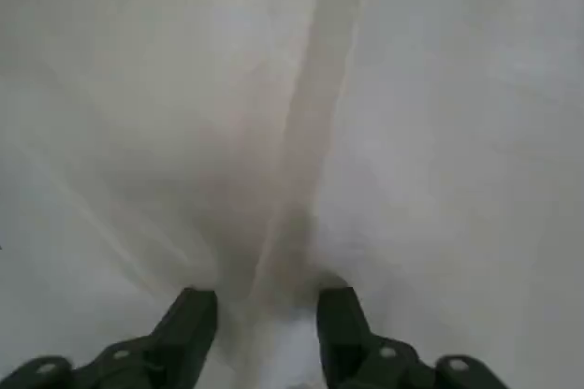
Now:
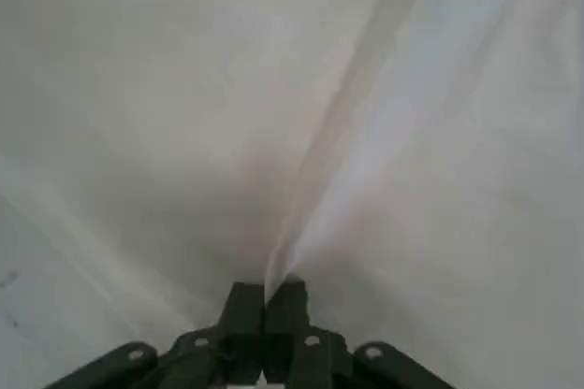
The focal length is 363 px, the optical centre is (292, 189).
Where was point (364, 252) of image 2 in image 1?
[366, 181]
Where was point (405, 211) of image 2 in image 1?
[411, 140]
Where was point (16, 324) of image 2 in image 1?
[1, 251]
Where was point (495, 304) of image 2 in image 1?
[499, 240]
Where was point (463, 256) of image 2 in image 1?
[469, 190]
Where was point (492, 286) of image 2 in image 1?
[498, 222]
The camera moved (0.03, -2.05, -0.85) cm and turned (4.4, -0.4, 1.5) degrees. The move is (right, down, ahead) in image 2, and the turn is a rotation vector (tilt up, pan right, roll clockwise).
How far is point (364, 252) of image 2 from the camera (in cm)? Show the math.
Match in image 1: (366, 181)
Lens distortion: small
Without the rotation = (366, 181) rotated by (-4.4, 0.4, -1.5) degrees = (369, 207)
Shift in y = 207 - 252 = -45 px
Pixels from centre = 207 - 189 = 18 px
Depth = (focal length * move down - pixels from centre * move ahead) / shift = (363 * (-2.05) - 18 * (-0.85)) / (-45) = (-744.15 - (-15.3)) / (-45) = -728.85 / (-45) = 16.2 cm
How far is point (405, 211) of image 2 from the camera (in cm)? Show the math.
Match in image 1: (411, 140)
Lens distortion: small
Without the rotation = (411, 140) rotated by (-4.4, 0.4, -1.5) degrees = (412, 165)
Shift in y = 165 - 211 = -46 px
Pixels from centre = 165 - 189 = -24 px
Depth = (focal length * move down - pixels from centre * move ahead) / shift = (363 * (-2.05) - (-24) * (-0.85)) / (-46) = (-744.15 - 20.4) / (-46) = -764.55 / (-46) = 16.6 cm
